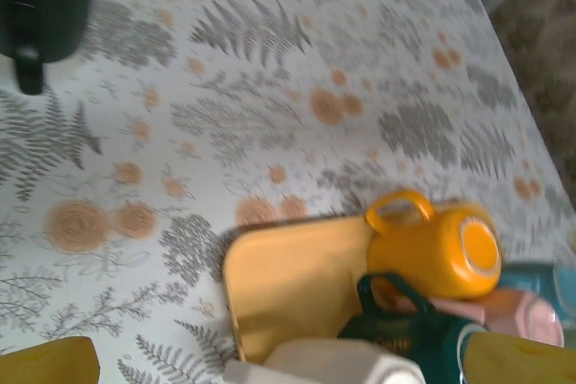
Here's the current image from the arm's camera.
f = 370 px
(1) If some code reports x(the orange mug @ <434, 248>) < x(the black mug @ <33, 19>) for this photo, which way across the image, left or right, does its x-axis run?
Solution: left
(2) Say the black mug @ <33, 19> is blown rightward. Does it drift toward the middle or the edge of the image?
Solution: the middle
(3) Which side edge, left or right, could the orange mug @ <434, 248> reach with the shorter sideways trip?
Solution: right
